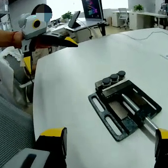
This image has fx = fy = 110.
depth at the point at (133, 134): 18.7 centimeters
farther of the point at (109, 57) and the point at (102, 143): the point at (109, 57)
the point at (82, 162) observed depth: 17.1 centimeters
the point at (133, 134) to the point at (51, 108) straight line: 23.5 centimeters
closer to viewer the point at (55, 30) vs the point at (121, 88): the point at (121, 88)
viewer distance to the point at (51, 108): 30.6 centimeters
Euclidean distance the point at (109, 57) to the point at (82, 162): 41.5 centimeters
